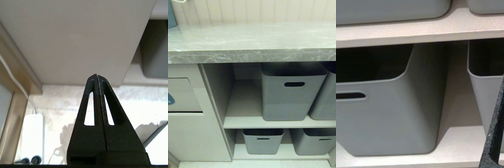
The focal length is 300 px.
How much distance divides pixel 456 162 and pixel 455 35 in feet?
1.351

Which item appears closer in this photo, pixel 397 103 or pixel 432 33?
pixel 432 33

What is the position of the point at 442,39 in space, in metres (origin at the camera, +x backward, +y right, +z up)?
(-0.481, 0.035, 0.069)

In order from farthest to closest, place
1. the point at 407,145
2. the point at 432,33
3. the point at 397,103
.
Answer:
the point at 407,145 → the point at 397,103 → the point at 432,33

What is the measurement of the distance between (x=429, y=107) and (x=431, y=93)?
4.1 centimetres

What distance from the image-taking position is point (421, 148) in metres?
0.780

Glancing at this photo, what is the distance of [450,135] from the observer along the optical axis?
0.828m

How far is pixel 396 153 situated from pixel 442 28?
438 millimetres

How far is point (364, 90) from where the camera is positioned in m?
0.619

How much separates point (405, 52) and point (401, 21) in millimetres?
406

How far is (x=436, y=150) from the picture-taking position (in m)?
0.807

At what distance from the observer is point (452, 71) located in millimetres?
969

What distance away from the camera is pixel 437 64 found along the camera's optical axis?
84.5cm

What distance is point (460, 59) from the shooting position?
39.26 inches

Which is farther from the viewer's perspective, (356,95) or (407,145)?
(407,145)

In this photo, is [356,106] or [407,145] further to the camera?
[407,145]

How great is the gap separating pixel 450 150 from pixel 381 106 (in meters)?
0.246

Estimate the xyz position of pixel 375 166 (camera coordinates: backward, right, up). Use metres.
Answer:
(-0.843, -0.112, -0.218)

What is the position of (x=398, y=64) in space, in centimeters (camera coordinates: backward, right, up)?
(-93.3, -5.7, 5.6)

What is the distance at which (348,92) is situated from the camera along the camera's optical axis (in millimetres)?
631

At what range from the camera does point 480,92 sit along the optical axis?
0.573 meters

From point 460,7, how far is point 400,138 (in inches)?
14.71

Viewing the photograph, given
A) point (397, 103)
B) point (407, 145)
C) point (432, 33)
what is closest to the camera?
point (432, 33)
